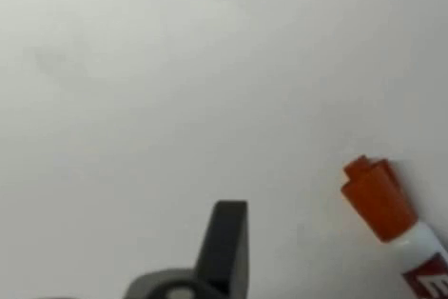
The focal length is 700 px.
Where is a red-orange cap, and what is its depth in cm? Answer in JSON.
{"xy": [375, 194], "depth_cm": 22.8}
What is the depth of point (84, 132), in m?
0.24
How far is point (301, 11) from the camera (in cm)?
23.3
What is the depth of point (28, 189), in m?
0.24
